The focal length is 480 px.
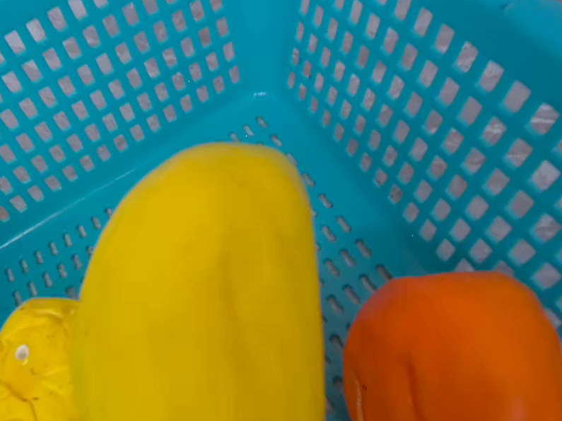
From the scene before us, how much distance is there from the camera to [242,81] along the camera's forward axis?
27.6 cm

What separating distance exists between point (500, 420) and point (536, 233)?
0.225 feet

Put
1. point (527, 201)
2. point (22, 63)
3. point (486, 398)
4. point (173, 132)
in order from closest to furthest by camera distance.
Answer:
point (486, 398) → point (527, 201) → point (22, 63) → point (173, 132)

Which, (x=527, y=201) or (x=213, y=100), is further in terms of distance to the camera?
(x=213, y=100)

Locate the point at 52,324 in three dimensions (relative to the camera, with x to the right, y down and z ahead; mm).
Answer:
(-82, 38, 157)

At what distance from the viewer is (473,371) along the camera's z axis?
0.465 feet

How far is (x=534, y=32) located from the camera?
155 millimetres

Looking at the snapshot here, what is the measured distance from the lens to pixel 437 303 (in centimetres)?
15.2

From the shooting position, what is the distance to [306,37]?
0.243m

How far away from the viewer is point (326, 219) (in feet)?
0.800

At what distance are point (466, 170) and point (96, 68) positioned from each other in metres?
0.168

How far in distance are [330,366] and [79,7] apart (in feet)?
0.623

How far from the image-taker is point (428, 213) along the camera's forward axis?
0.215 meters

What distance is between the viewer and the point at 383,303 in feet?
0.534

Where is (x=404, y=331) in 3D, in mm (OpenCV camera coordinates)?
(36, 35, 152)

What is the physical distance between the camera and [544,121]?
0.557 feet

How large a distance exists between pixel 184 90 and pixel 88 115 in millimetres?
54

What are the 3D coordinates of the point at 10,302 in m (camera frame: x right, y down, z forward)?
(-0.142, 0.045, 0.227)

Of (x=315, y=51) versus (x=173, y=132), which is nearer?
(x=315, y=51)

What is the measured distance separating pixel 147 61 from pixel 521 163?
0.588 feet

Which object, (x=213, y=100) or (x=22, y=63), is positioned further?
(x=213, y=100)

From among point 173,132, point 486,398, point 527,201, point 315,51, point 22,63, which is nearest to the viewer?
point 486,398

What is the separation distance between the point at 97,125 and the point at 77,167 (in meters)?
0.025
